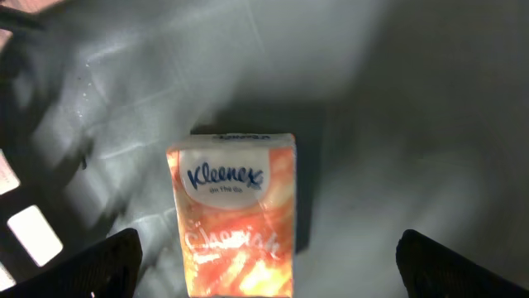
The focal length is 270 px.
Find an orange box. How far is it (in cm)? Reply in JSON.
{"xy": [232, 169], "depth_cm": 10.0}
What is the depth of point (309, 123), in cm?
12.8
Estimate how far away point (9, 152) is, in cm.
11.6
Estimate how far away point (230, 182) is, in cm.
10.1
